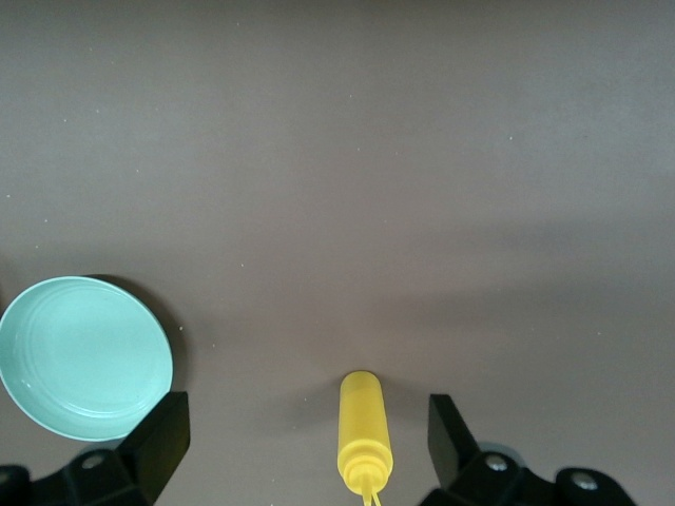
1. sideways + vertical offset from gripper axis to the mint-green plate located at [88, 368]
28.5 cm to the left and 11.1 cm down
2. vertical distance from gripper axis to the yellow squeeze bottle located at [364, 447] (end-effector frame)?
12.4 cm down
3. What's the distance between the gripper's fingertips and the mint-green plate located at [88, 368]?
43.4 cm
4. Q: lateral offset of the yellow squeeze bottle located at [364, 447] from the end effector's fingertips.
3.3 cm to the right
